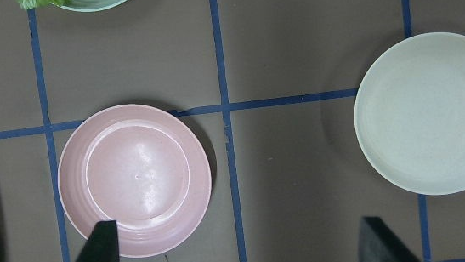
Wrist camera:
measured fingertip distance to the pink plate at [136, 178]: 15.4 inches
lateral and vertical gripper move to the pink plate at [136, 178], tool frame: left 4.3 inches, then down 4.3 inches
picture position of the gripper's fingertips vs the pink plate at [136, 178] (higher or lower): lower
